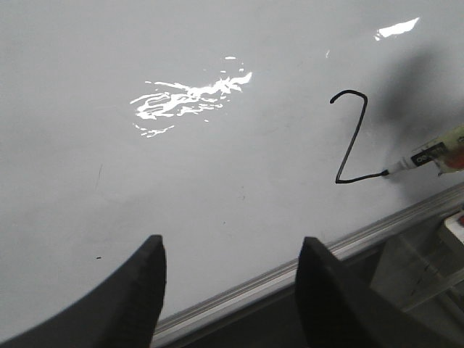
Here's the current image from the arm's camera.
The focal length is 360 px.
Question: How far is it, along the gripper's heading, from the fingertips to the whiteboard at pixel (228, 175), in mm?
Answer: 165

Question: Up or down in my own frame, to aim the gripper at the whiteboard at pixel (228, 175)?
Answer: down

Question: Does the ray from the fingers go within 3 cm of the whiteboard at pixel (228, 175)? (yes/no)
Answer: no

